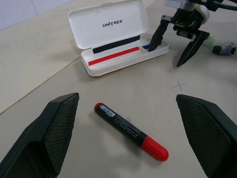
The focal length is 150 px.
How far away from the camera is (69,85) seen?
0.942 ft

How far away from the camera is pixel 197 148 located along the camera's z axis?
0.254 ft

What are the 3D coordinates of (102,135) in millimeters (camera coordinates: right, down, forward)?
(-22, 67, 210)

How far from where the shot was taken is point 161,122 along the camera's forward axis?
0.708ft

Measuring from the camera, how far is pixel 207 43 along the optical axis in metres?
0.34

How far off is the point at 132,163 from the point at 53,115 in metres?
0.15

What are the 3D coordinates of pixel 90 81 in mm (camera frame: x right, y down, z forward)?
(-55, -15, 289)

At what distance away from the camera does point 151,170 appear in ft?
0.57

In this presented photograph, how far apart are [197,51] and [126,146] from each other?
272mm

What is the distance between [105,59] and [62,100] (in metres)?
0.27

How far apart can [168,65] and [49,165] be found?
11.35 inches

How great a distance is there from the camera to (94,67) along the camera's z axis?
0.32 meters

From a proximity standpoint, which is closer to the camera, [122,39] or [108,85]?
[108,85]

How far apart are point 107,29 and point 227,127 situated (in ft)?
1.08

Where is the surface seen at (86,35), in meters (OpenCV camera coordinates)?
(-0.073, -0.123, 0.332)

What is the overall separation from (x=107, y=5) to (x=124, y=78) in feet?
0.57

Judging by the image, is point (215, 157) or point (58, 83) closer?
point (215, 157)

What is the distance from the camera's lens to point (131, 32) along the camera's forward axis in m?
0.36

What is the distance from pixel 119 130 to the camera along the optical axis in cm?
20.2

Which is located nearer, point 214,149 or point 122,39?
point 214,149

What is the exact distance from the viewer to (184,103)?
0.09 metres

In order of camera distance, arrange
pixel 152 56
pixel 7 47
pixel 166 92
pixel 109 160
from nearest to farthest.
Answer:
pixel 109 160 < pixel 166 92 < pixel 152 56 < pixel 7 47

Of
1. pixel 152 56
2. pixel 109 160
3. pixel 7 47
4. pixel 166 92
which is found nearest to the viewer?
pixel 109 160
